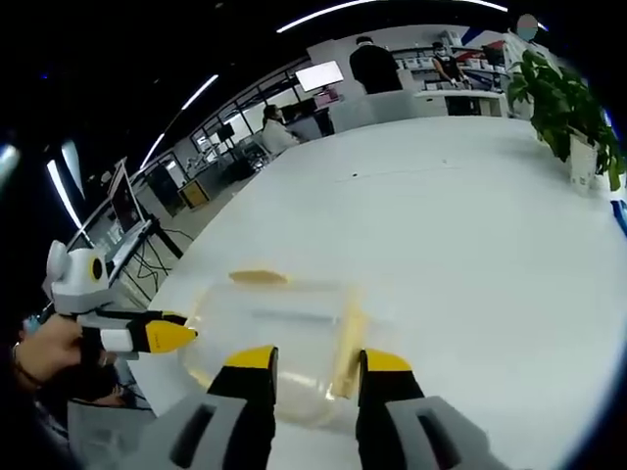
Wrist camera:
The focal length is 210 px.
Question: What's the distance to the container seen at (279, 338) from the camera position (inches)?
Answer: About 8.3 in.

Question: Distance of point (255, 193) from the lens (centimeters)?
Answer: 65.6 cm from the camera.

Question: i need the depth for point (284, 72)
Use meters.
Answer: Estimated at 3.386 m.

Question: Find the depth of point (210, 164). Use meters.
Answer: Approximately 3.889 m.

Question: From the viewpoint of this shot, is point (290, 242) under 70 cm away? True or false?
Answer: true

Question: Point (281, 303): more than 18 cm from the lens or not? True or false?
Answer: true

